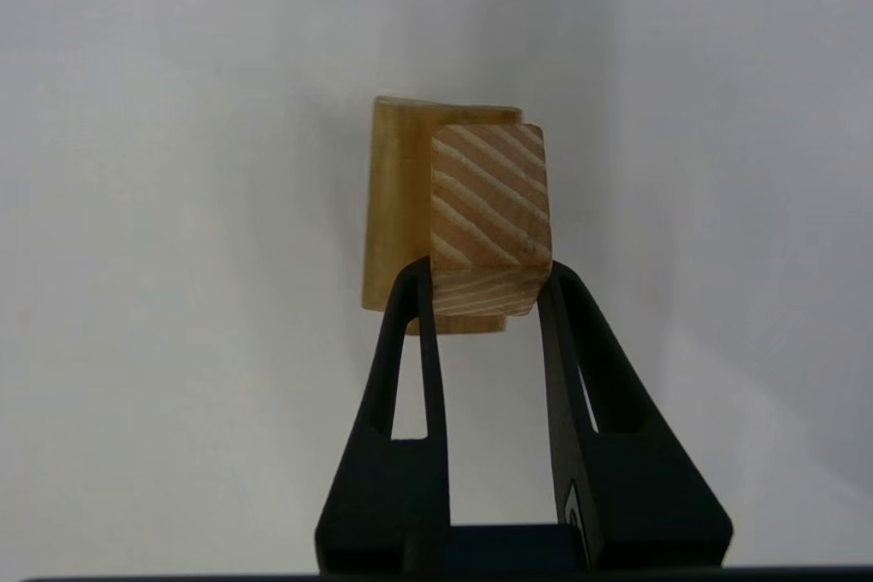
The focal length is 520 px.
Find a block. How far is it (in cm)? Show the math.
Location: (489, 192)
Edge pixels: (490, 124), (490, 315)
Span in the image = 315 - 124 = 191 px
Physical span: about 4.3 cm
Depth = focal length * physical span / span in the image = 520 * 4.3 / 191 = 11.7 cm
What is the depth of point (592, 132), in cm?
16.9
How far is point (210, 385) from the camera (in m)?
0.199
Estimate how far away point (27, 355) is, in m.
0.189
